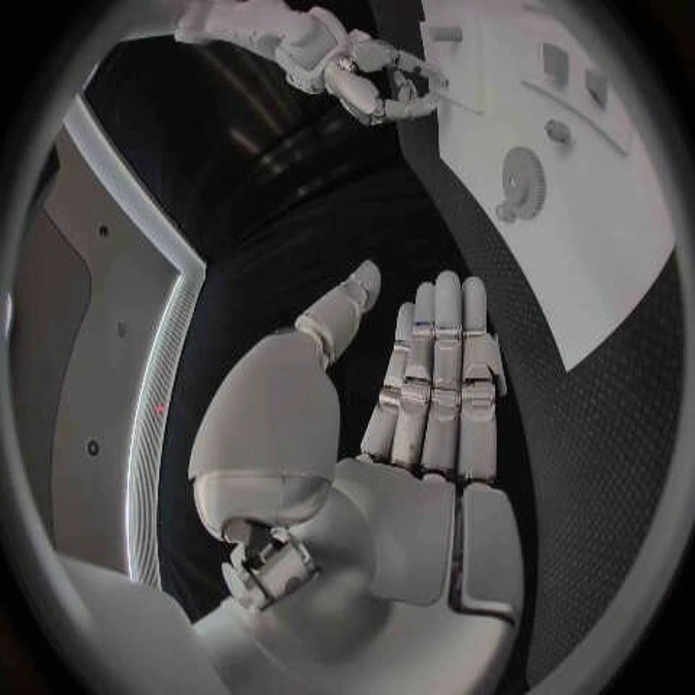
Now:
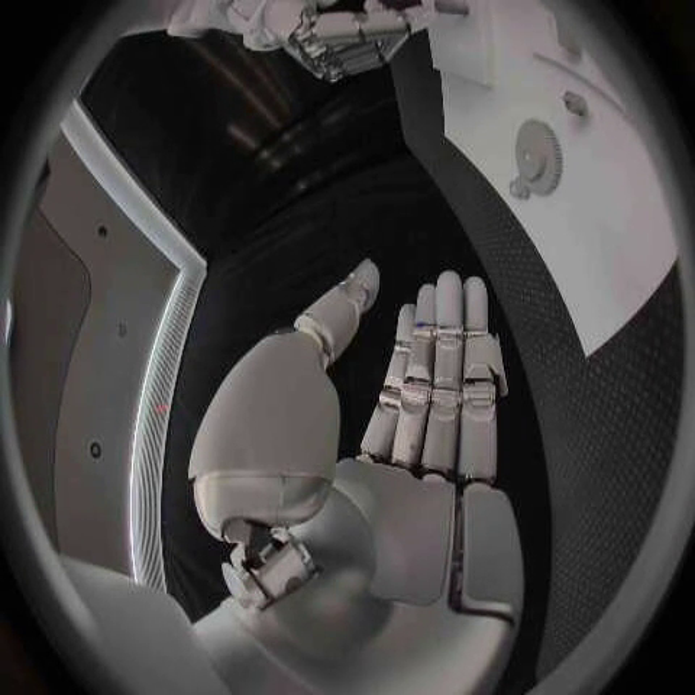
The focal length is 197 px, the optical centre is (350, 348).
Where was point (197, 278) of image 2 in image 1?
[197, 280]
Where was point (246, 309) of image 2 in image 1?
[246, 312]
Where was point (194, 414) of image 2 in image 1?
[193, 415]
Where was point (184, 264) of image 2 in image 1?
[184, 265]
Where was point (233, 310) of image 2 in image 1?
[233, 313]
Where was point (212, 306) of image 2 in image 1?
[211, 308]
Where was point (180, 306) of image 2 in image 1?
[178, 308]
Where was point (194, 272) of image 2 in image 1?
[194, 274]
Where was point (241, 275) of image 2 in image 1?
[240, 278]
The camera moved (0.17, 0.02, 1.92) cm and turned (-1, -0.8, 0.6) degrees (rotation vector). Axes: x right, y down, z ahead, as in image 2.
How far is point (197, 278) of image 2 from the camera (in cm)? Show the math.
Same point in image 1: (197, 280)
Lens distortion: too large to triangulate
Depth ~ 138.3 cm
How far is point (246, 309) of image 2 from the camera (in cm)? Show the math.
Same point in image 1: (246, 312)
Lens distortion: too large to triangulate
Depth ~ 91.0 cm
